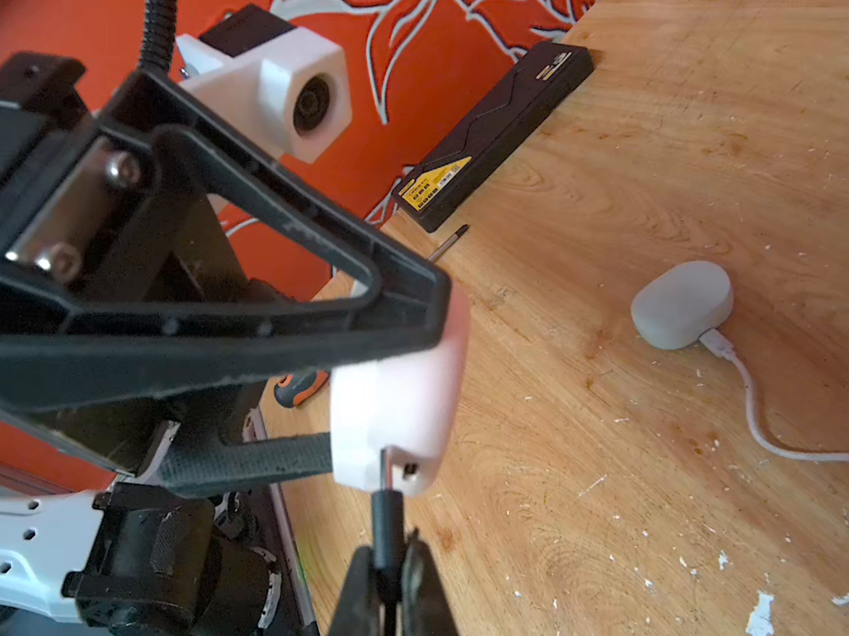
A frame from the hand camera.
how big is the black box lengthwise
A. 473 mm B. 252 mm
Answer:
B
If I'm looking through this camera, how far away is the black box?
A. 4280 mm B. 546 mm C. 1085 mm D. 2155 mm
Answer:
B
